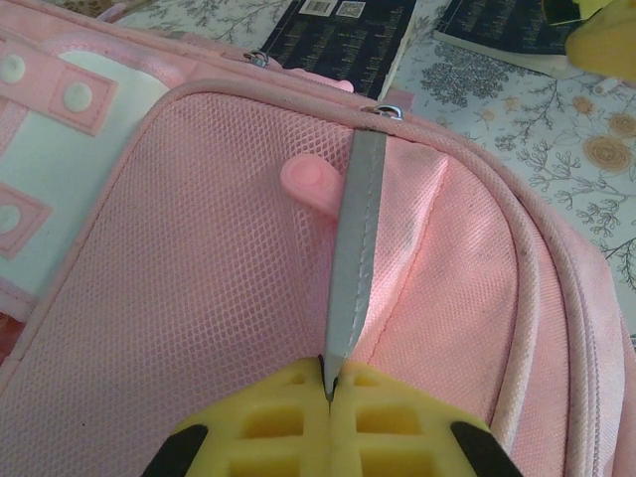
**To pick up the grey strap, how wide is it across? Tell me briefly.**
I'd estimate 1.0 cm.

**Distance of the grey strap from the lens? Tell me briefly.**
10.4 cm, roughly.

